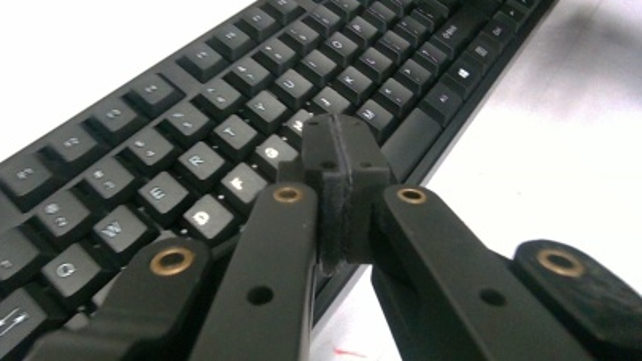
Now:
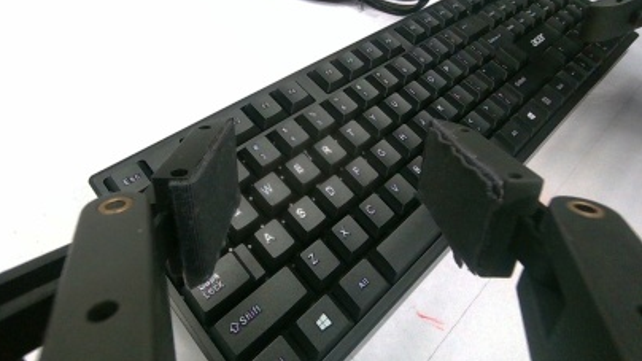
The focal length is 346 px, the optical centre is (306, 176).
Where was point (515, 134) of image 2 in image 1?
[445, 99]
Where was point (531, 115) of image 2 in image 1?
[463, 72]
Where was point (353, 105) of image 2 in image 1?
[234, 95]
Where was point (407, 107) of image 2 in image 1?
[306, 86]
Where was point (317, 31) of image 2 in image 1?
[202, 1]
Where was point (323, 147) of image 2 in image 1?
[192, 157]
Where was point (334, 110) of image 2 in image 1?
[209, 105]
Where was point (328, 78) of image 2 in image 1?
[201, 64]
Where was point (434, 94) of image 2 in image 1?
[342, 64]
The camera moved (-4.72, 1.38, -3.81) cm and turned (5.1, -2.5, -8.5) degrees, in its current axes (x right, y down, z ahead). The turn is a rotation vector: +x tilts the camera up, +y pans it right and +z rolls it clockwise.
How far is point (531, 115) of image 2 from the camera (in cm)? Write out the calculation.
Same point in image 1: (463, 72)
Lens distortion: small
Without the rotation = (463, 72) rotated by (-5.1, 2.5, 8.5) degrees = (490, 128)
Disparity in x = 490 − 531 = -41 px
Pixels from centre = 490 − 306 = 184 px
Depth = (focal length × move right − pixels from centre × move ahead) ÷ disparity = (346 × (-4.72) − 184 × (-3.81)) ÷ (-41) = (-1633.12 − (-701.04)) ÷ (-41) = -932.08 ÷ (-41) = 22.7 cm
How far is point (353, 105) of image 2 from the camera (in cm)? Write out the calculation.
Same point in image 1: (234, 95)
Lens distortion: small
Without the rotation = (234, 95) rotated by (-5.1, 2.5, 8.5) degrees = (261, 119)
Disparity in x = 261 − 353 = -92 px
Pixels from centre = 261 − 306 = -45 px
Depth = (focal length × move right − pixels from centre × move ahead) ÷ disparity = (346 × (-4.72) − (-45) × (-3.81)) ÷ (-92) = (-1633.12 − 171.45) ÷ (-92) = -1804.57 ÷ (-92) = 19.6 cm
